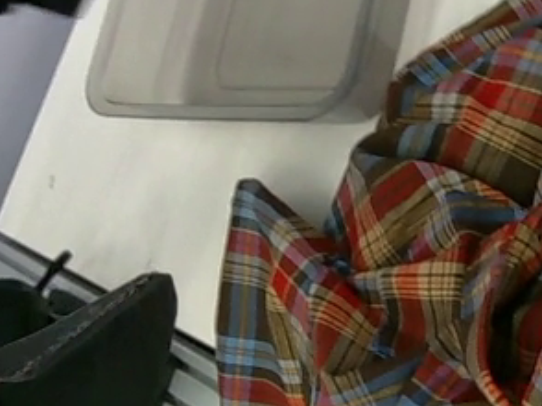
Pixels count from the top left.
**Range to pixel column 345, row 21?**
0.623 meters

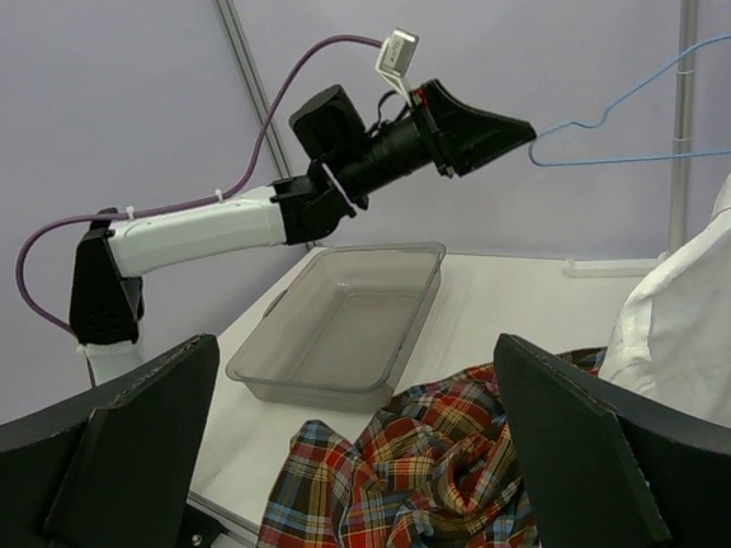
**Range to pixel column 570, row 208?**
0.969 meters

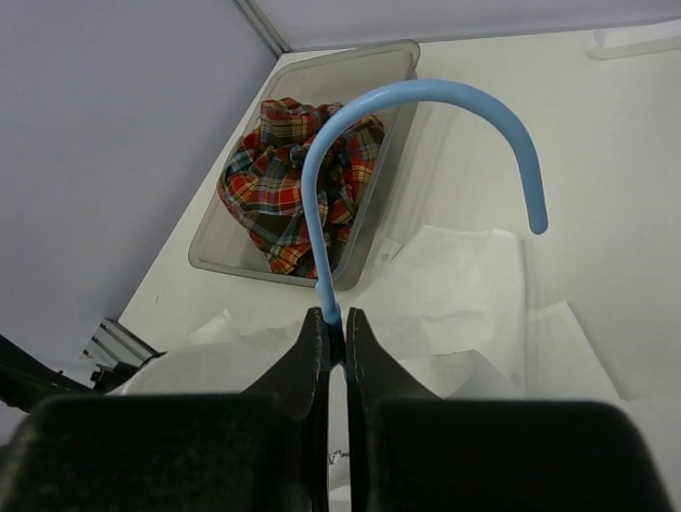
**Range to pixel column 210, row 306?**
0.737 meters

